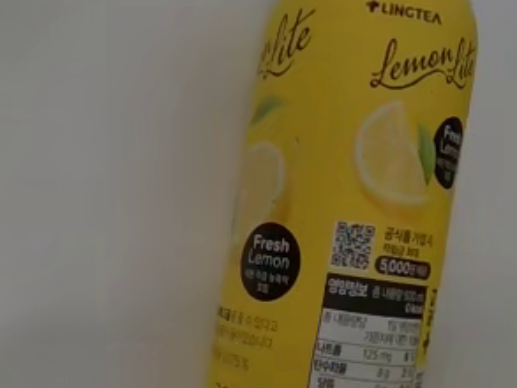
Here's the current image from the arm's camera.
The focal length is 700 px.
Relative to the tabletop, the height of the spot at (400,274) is 2.5 in.
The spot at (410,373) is 2.4 in above the tabletop.
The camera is 8.7 in above the tabletop.
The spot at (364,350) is 2.5 in above the tabletop.
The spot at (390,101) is 2.5 in above the tabletop.
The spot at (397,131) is 2.5 in above the tabletop.
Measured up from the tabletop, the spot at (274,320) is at 2.1 in.
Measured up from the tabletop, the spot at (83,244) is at 0.0 in.
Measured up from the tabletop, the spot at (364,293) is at 2.5 in.
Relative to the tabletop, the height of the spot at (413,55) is 2.5 in.
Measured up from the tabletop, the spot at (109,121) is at 0.0 in.
